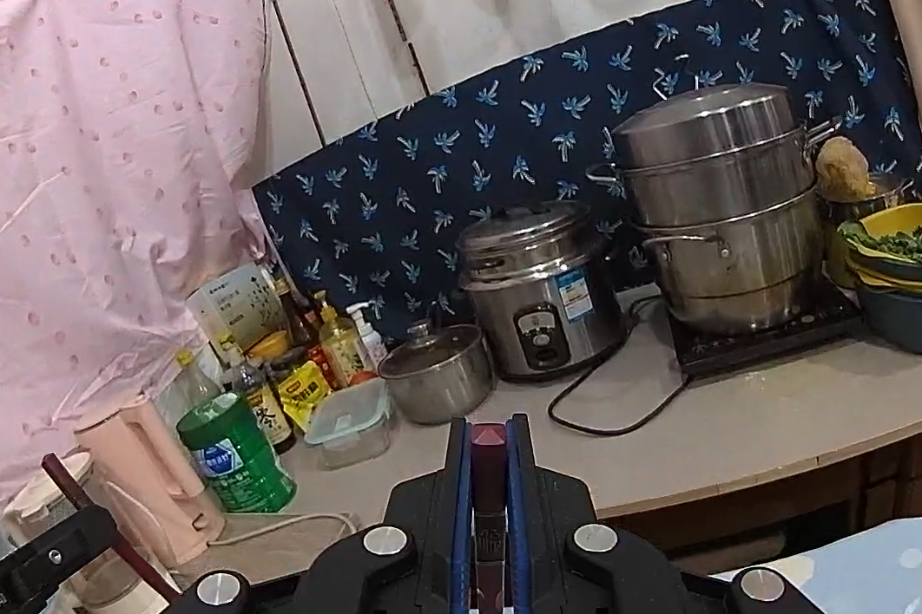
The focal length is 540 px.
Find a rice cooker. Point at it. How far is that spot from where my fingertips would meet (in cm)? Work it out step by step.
Where the fingertips would meet: pixel (495, 451), depth: about 12.9 cm
Rice cooker: pixel (532, 277), depth: about 81.9 cm
Ahead = object depth - fingertip depth = 81.9 - 12.9 = 69.0 cm
Right of the fingertips: about 6.2 cm
Down from the fingertips: about -7.5 cm
Total distance = sqrt(ahead^2 + right^2 + down^2) = sqrt(69.0^2 + 6.2^2 + (-7.5)^2) = 69.7 cm
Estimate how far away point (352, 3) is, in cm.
108.7
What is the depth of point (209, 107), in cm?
100.7
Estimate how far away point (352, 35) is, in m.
1.115
